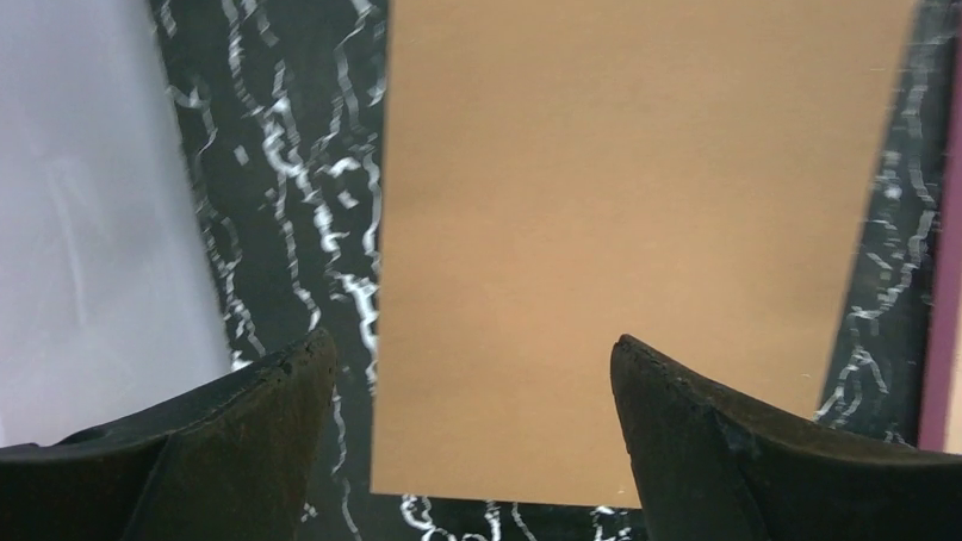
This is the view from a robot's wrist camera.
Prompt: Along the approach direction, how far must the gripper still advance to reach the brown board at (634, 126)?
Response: 18.7 cm

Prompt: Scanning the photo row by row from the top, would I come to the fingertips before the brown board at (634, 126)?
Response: no

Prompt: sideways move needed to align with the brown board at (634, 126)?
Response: 9.6 cm to the right

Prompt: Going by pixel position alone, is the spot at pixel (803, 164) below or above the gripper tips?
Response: above

